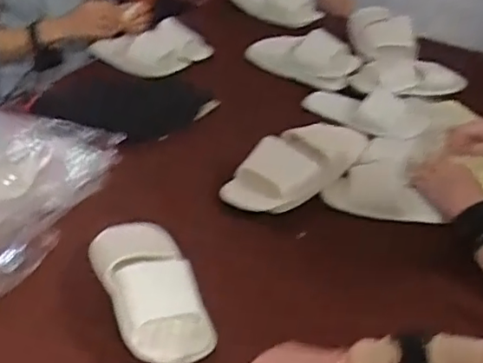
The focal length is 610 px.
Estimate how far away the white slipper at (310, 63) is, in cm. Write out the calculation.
Opposite edges: (248, 47), (347, 81)
Physical span across the line of sight ≈ 23.4 cm
Span in the image = sqrt((347 - 248)^2 + (81 - 47)^2) = 105 px
Depth = focal length * physical span / span in the image = 610 * 23.4 / 105 = 135.9 cm
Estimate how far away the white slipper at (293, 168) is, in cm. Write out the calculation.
Opposite edges: (235, 207), (345, 127)
Physical span across the line of sight ≈ 23.0 cm
Span in the image = sqrt((345 - 235)^2 + (207 - 127)^2) = 136 px
Depth = focal length * physical span / span in the image = 610 * 23.0 / 136 = 103.2 cm
